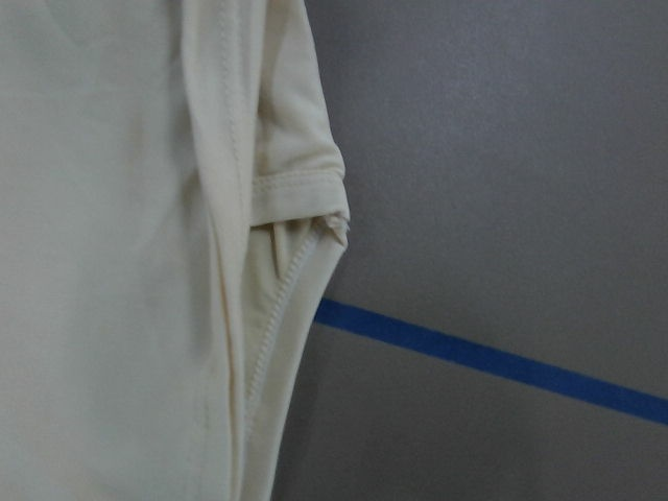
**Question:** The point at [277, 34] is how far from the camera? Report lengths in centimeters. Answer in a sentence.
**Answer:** From where the picture was taken, the point at [277, 34] is about 19.2 cm away.

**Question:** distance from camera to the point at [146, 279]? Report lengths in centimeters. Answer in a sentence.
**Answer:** The point at [146, 279] is at a depth of 17.7 cm.

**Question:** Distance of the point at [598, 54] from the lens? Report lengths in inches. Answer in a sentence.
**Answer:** The estimated depth of the point at [598, 54] from the camera is 8.5 in.

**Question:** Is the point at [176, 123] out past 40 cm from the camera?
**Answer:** No.

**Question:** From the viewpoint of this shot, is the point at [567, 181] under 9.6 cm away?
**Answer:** No.

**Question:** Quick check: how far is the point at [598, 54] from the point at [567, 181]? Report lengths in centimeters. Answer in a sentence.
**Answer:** Taking depth into account, the point at [598, 54] and the point at [567, 181] are 6.2 cm apart.

